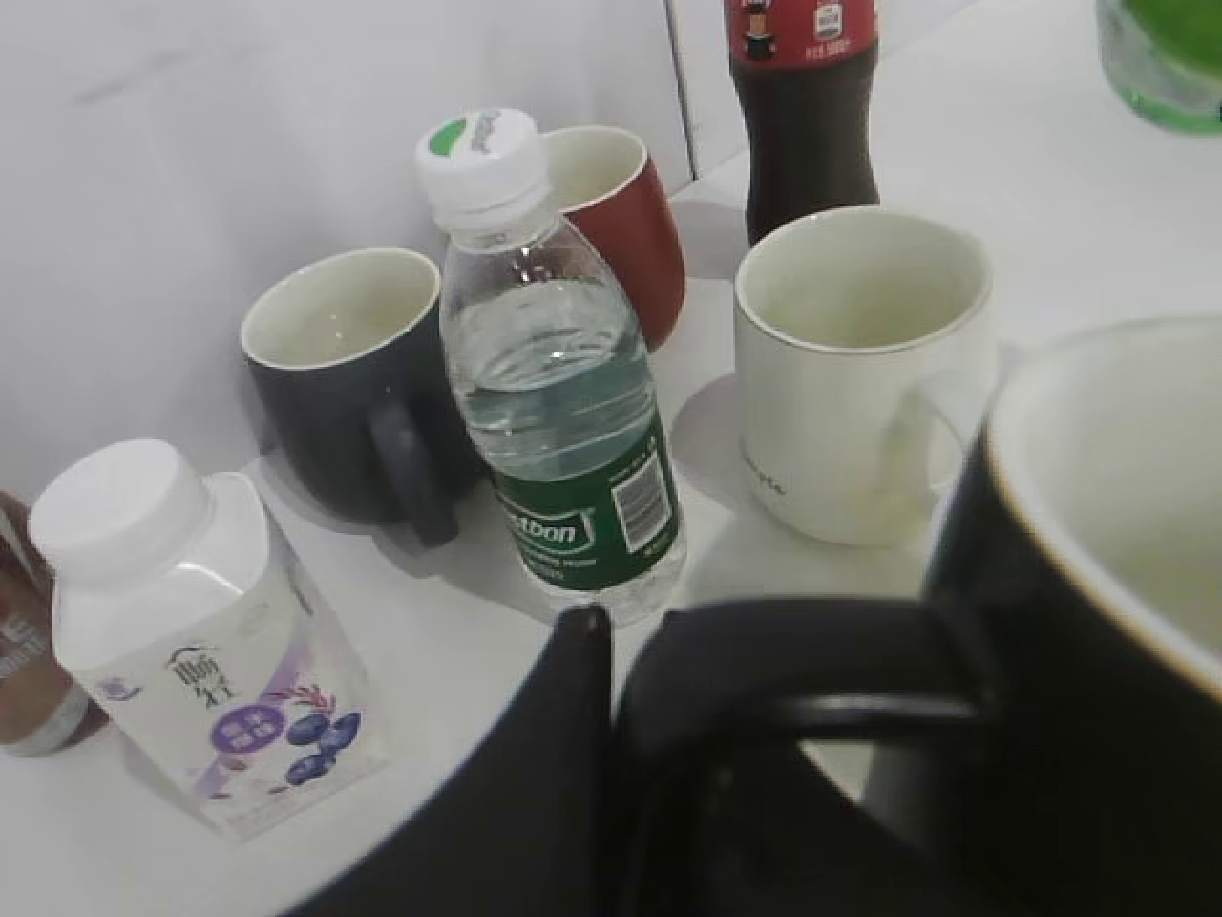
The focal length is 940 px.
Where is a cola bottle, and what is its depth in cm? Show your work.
Pixel: (804, 56)
Endpoints: (745, 121), (868, 110)
Apparent size = √((868 - 745)² + (121 - 110)²) = 123 px
True size ≈ 5.3 cm
Distance = focal length · true size / apparent size = 940 · 5.3 / 123 = 40.5 cm
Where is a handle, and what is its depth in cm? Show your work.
Pixel: (405, 457)
Endpoints: (381, 403), (442, 543)
Apparent size = √((442 - 381)² + (543 - 403)²) = 153 px
True size ≈ 5.5 cm
Distance = focal length · true size / apparent size = 940 · 5.5 / 153 = 33.8 cm
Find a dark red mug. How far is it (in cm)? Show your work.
Pixel: (604, 176)
Endpoints: (581, 127), (671, 331)
Apparent size = √((671 - 581)² + (331 - 127)²) = 223 px
True size ≈ 10.4 cm
Distance = focal length · true size / apparent size = 940 · 10.4 / 223 = 43.8 cm
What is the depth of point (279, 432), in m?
0.361
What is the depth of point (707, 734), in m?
0.086
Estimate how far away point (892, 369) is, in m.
0.280
